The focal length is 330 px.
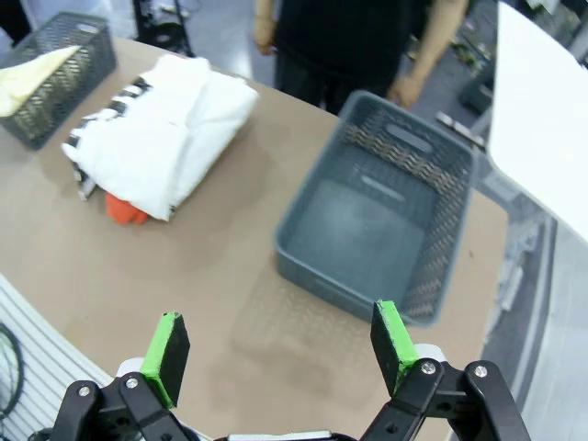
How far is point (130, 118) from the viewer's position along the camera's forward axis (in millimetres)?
450

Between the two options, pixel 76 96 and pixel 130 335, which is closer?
pixel 130 335

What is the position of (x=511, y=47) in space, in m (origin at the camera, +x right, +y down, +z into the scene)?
(0.786, -0.661, 0.897)

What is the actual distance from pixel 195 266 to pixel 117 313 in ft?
0.472

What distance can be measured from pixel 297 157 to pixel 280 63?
443 mm

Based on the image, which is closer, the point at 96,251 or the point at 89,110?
the point at 96,251

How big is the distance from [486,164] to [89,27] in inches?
74.44

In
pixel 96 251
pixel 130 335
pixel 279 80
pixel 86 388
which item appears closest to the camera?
pixel 86 388

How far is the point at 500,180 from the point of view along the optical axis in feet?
5.449

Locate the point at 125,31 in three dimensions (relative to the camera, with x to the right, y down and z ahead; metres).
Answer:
(-1.102, -1.292, 1.712)

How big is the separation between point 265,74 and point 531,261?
188.6 centimetres

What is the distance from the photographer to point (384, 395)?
0.447 m

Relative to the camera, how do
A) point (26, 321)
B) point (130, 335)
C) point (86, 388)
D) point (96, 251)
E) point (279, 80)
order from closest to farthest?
point (86, 388), point (130, 335), point (96, 251), point (26, 321), point (279, 80)

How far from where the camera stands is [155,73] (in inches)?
19.68

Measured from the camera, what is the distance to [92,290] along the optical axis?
0.452 meters

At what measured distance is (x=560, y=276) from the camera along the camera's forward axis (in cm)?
144.1

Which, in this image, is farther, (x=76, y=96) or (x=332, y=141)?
(x=76, y=96)

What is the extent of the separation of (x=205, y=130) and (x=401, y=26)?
50.4 cm

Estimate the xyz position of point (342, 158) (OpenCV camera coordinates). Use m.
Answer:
(0.086, -0.128, 0.589)

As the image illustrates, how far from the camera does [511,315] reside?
1.441 m

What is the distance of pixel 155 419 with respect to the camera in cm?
7.5

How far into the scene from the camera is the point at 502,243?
57.2 centimetres

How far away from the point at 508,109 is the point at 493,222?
15.29 inches
